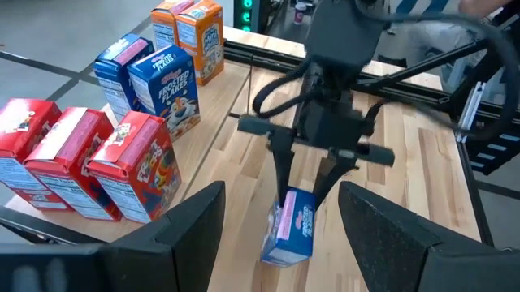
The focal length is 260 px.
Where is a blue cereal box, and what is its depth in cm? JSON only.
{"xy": [132, 48], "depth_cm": 33.7}
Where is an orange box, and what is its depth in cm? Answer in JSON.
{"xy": [199, 20], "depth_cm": 40.2}
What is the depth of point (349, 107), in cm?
27.4
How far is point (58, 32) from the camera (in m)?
2.33
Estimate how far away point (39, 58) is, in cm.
208.0
